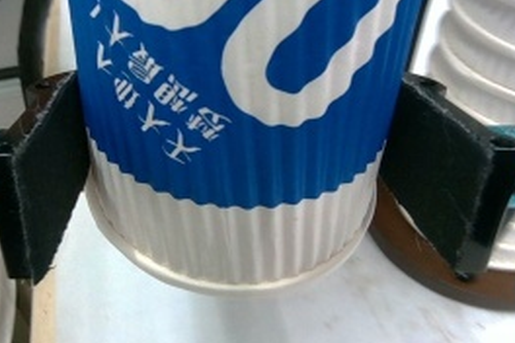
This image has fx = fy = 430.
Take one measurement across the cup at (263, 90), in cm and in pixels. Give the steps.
Real size ≈ 6.3 cm
Opposite edges: (82, 90), (396, 90)
Size in pixels = 396 - 82 = 314 px
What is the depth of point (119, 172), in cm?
9.1
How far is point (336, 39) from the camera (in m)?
0.07
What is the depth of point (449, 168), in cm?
7.8
